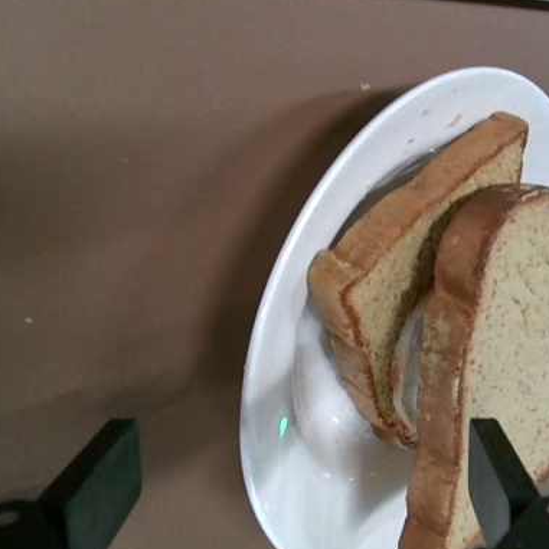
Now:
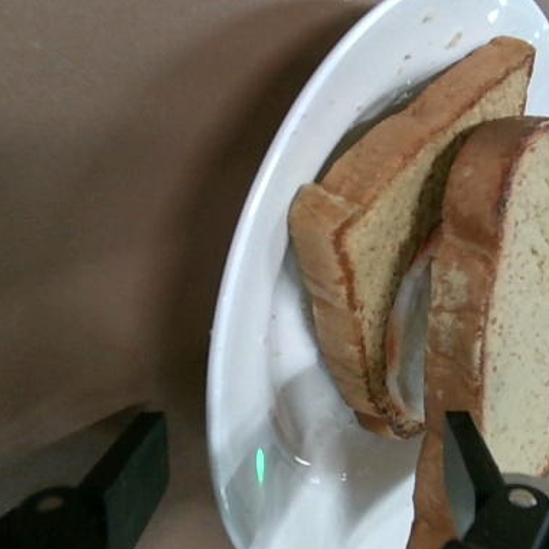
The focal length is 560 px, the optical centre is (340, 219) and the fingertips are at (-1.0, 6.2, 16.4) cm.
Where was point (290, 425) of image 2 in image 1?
[311, 432]
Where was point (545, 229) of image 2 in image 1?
[529, 282]
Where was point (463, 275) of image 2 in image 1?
[447, 325]
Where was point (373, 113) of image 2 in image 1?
[386, 181]
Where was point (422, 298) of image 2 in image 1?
[420, 338]
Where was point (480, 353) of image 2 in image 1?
[458, 388]
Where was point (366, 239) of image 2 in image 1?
[369, 294]
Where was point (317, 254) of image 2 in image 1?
[329, 305]
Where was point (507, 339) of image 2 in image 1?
[487, 375]
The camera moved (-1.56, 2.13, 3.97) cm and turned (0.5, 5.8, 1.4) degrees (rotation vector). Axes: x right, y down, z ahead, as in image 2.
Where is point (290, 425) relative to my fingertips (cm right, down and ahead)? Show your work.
In image 1: (311, 432)
Lens distortion: small
Corrected for the turn = (311, 432) rotated by (-0.5, -5.8, -1.4) degrees = (259, 441)
Disparity in x = 259 - 290 = -31 px
Pixels from centre = 259 - 340 = -81 px
Depth = (focal length × move right - pixels from centre × move ahead) / disparity = (560 × (-1.56) - (-81) × 3.97) / (-31) = (-873.6 - (-321.57)) / (-31) = -552.03 / (-31) = 17.8 cm
Right of the camera = (x - centre x) × depth / focal length = (290 - 340) × 17.8 / 560 = -1.6 cm
Down from the camera = (y - centre y) × depth / focal length = (425 - 219) × 17.8 / 560 = 6.5 cm
Offset = (right, down, depth) - fingertips = (-1.6, 6.5, 17.8) - (-1.0, 6.2, 16.4) = (-0.6, 0.3, 1.4) cm
Would the fingertips close on that exact spot? maybe
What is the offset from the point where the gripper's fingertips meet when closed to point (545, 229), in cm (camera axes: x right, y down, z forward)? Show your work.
In image 1: (529, 282)
Lens distortion: small
Corrected for the turn = (529, 282) rotated by (-0.5, -5.8, -1.4) degrees = (469, 281)
Disparity in x = 469 - 545 = -76 px
Pixels from centre = 469 - 340 = 129 px
Depth = (focal length × move right - pixels from centre × move ahead) / disparity = (560 × (-1.56) - 129 × 3.97) / (-76) = (-873.6 - 512.13) / (-76) = -1385.73 / (-76) = 18.2 cm
Right of the camera = (x - centre x) × depth / focal length = (545 - 340) × 18.2 / 560 = 6.7 cm
Down from the camera = (y - centre y) × depth / focal length = (229 - 219) × 18.2 / 560 = 0.3 cm
Offset = (right, down, depth) - fingertips = (6.7, 0.3, 18.2) - (-1.0, 6.2, 16.4) = (7.7, -5.9, 1.8) cm
Would the fingertips close on that exact spot? no
